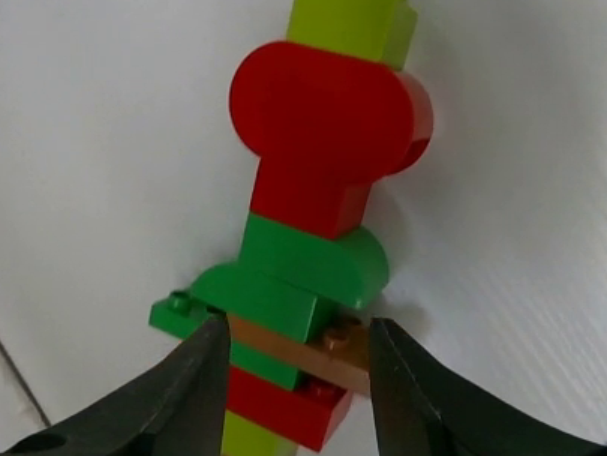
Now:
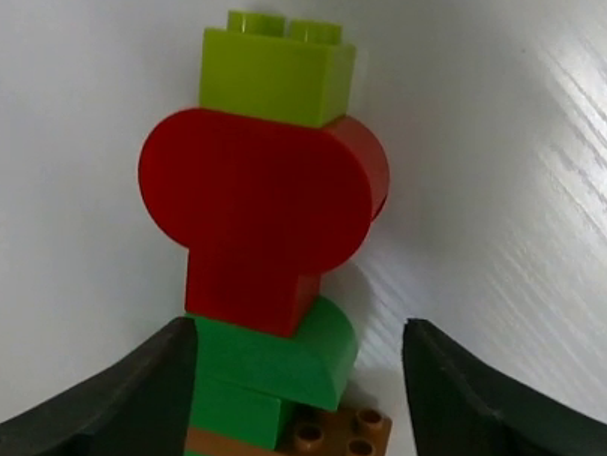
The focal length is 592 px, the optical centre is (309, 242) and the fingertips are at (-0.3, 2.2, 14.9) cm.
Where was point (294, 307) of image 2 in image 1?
[340, 213]
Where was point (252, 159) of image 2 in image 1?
[322, 84]
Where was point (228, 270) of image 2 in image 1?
[290, 177]
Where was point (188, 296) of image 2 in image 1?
[253, 198]
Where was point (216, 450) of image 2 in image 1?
[257, 342]
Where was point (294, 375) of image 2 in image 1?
[331, 275]
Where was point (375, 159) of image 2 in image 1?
[422, 102]
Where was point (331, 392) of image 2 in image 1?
[360, 292]
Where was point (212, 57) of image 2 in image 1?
[301, 1]
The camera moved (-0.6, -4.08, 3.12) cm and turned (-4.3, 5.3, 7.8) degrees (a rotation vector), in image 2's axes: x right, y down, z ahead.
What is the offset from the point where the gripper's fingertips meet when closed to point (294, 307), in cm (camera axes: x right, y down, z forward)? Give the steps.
Match in image 1: (340, 213)
Lens distortion: small
Corrected for the turn = (340, 213) rotated by (4.3, -5.3, -7.8) degrees = (278, 168)
Shift in y = 168 - 307 = -139 px
Pixels from centre = 168 - 242 = -74 px
Depth = (focal length * move down - pixels from centre * move ahead) / shift = (592 * (-4.08) - (-74) * 3.12) / (-139) = (-2415.36 - (-230.88)) / (-139) = -2184.48 / (-139) = 15.7 cm
Right of the camera = (x - centre x) * depth / focal length = (294 - 309) * 15.7 / 592 = -0.4 cm
Down from the camera = (y - centre y) * depth / focal length = (307 - 242) * 15.7 / 592 = 1.7 cm
Offset = (right, down, depth) - fingertips = (-0.4, 1.7, 15.7) - (-0.3, 2.2, 14.9) = (-0.1, -0.5, 0.8) cm
Would the fingertips close on that exact spot? maybe
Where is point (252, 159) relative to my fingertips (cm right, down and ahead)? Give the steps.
Match in image 1: (322, 84)
Lens distortion: small
Corrected for the turn = (322, 84) rotated by (4.3, -5.3, -7.8) degrees = (242, 38)
Shift in y = 38 - 159 = -121 px
Pixels from centre = 38 - 242 = -204 px
Depth = (focal length * move down - pixels from centre * move ahead) / shift = (592 * (-4.08) - (-204) * 3.12) / (-121) = (-2415.36 - (-636.48)) / (-121) = -1778.88 / (-121) = 14.7 cm
Right of the camera = (x - centre x) * depth / focal length = (252 - 309) * 14.7 / 592 = -1.4 cm
Down from the camera = (y - centre y) * depth / focal length = (159 - 242) * 14.7 / 592 = -2.1 cm
Offset = (right, down, depth) - fingertips = (-1.4, -2.1, 14.7) - (-0.3, 2.2, 14.9) = (-1.1, -4.3, -0.2) cm
Would the fingertips close on that exact spot? no
